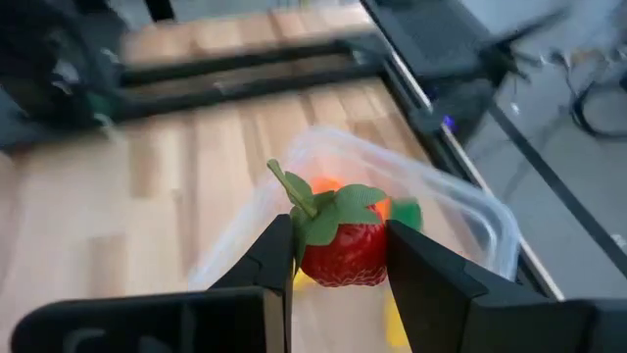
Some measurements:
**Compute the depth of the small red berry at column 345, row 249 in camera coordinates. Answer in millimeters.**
Close to 92 millimeters.

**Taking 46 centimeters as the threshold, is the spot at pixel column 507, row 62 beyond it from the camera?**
Yes

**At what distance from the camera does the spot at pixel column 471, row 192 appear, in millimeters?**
That's 228 millimeters.

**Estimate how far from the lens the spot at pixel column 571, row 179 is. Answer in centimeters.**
Maybe 138.0 centimeters.

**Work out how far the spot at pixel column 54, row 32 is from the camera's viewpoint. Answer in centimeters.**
The depth is 28.0 centimeters.

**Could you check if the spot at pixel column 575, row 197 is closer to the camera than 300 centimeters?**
Yes

